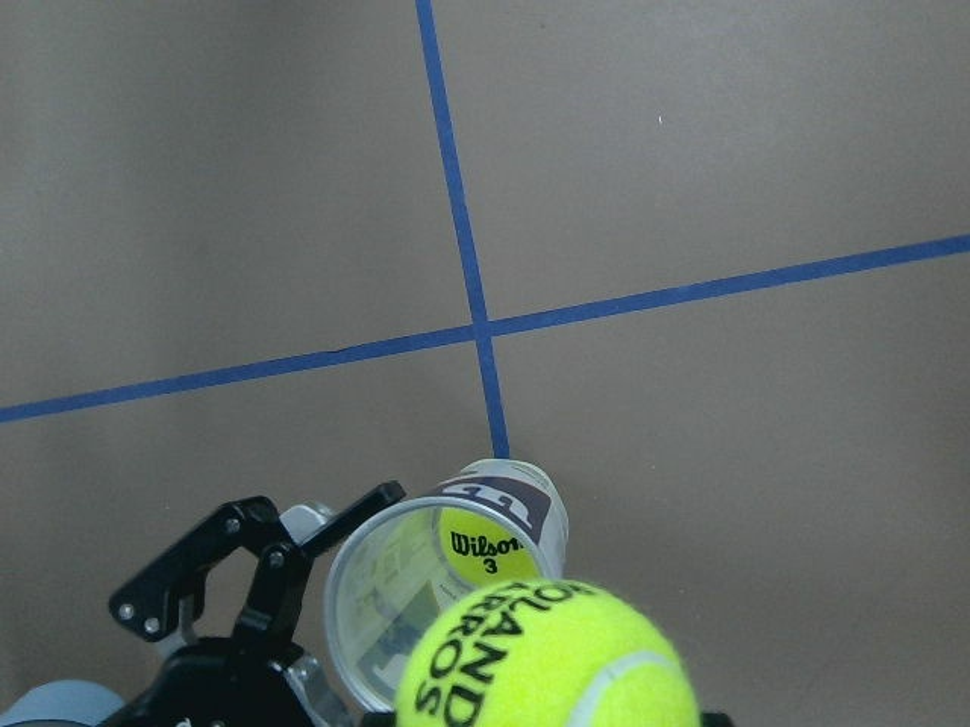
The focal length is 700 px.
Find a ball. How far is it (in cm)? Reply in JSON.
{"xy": [526, 652], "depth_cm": 15.3}
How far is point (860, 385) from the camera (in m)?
0.408
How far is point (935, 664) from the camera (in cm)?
39.3
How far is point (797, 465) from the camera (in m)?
0.410
